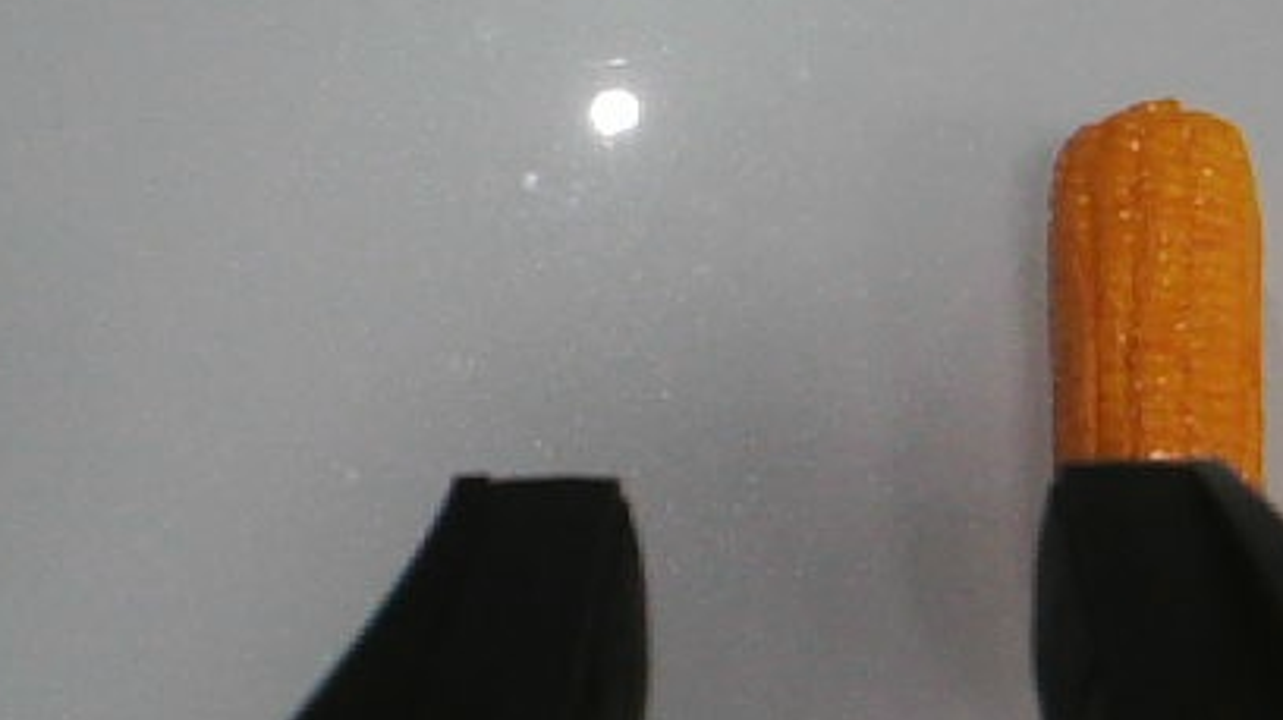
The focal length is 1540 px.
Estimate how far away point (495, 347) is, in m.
0.35
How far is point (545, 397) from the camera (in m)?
0.34
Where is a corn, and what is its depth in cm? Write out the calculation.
Position in the image: (1155, 240)
Opposite edges: (1051, 293), (1259, 293)
Span in the image = 1259 - 1051 = 208 px
Actual span ≈ 4.1 cm
Distance from the camera = focal length · actual span / span in the image = 1540 · 4.1 / 208 = 30.4 cm
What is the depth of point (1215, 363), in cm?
29.8
